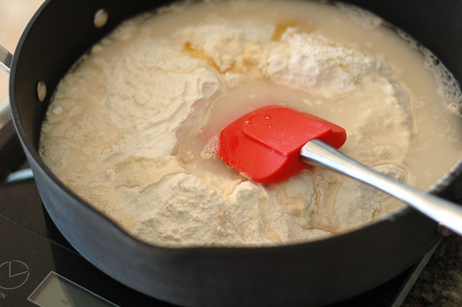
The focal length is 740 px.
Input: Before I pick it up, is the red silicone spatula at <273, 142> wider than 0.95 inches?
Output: Yes.
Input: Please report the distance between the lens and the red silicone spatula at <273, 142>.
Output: Approx. 0.490 metres.
